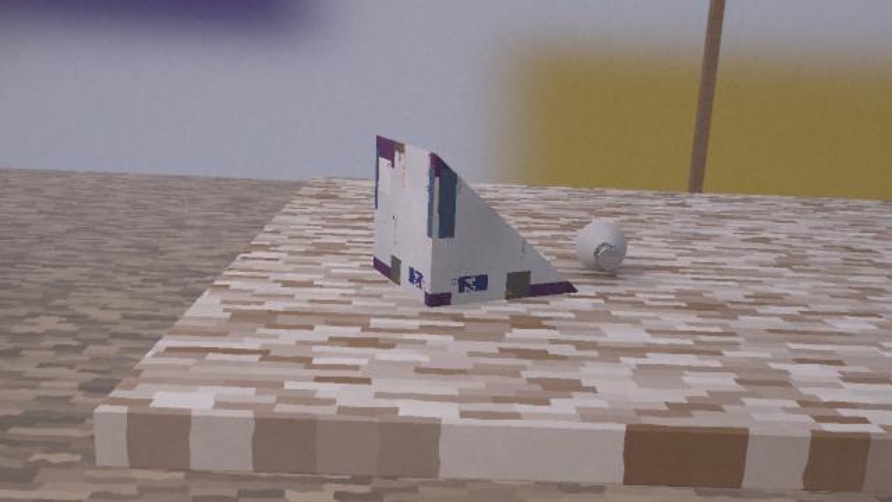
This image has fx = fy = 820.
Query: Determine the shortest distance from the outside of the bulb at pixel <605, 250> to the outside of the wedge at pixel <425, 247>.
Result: 2.8 centimeters
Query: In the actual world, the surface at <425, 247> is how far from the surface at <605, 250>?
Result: 14.1 centimeters
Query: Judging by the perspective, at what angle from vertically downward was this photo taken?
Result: 76 deg
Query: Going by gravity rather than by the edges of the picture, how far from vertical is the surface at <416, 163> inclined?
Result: 0 deg
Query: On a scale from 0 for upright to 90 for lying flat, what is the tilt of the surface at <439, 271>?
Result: 0 deg
